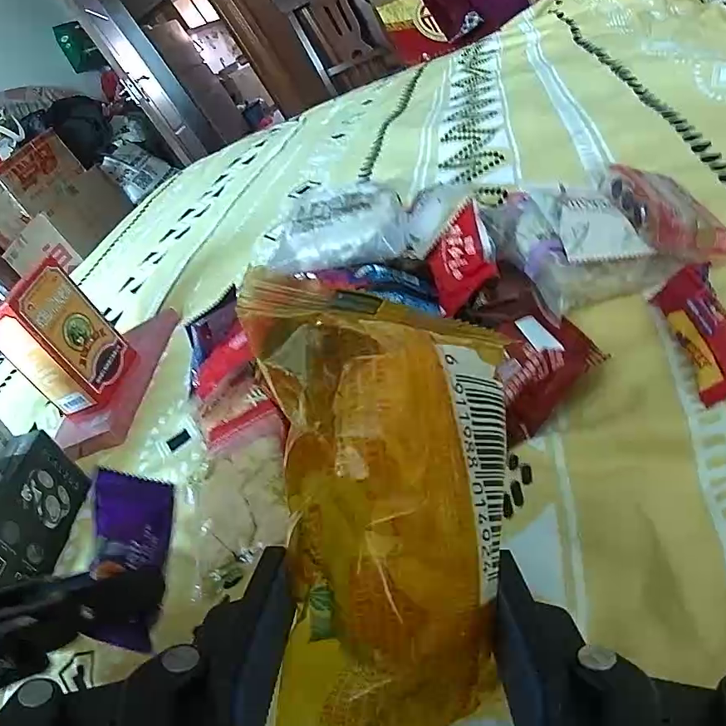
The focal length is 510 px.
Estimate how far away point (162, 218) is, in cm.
91.7
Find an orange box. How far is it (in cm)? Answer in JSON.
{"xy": [46, 327], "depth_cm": 37.5}
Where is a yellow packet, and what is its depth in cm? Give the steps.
Pixel: (391, 399)
Edges: (291, 529), (502, 514)
Size in the image = √((502 - 291)² + (529 - 514)²) = 212 px
True size ≈ 4.1 cm
Depth = focal length · true size / size in the image = 510 · 4.1 / 212 = 9.9 cm
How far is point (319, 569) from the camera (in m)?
0.10
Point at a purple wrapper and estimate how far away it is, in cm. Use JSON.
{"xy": [133, 511], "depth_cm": 19.2}
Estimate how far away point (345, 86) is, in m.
1.64
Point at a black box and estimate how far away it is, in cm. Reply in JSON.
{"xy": [26, 518], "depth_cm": 32.0}
